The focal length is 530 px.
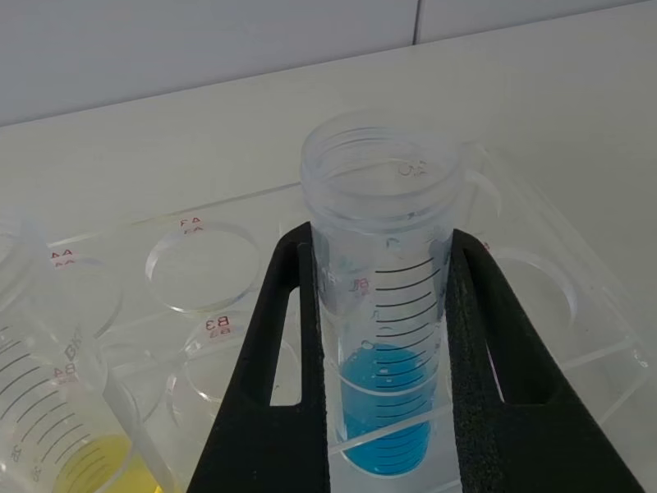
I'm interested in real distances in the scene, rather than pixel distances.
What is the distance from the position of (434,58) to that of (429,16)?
0.085 ft

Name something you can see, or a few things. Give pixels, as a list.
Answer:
- clear rack (580, 354)

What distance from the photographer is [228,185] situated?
10.35 inches

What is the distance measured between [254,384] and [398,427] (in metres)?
0.06

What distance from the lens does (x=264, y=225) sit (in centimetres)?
24.6

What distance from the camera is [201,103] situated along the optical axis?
0.997 ft

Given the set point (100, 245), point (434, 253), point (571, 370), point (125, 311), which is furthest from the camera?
point (100, 245)

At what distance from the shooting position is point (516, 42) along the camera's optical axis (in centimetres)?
34.1

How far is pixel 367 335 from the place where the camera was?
119mm

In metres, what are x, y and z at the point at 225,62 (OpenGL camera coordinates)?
(-0.059, 0.106, -0.308)

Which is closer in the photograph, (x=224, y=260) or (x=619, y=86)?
(x=224, y=260)

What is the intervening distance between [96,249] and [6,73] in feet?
0.38

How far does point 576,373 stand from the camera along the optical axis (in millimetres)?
197

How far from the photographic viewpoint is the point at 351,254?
0.11 metres

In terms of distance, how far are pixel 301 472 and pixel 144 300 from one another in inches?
6.66

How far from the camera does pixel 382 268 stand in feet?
0.36

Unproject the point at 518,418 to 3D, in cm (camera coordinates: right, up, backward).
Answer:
(2.7, -2.5, -7.5)
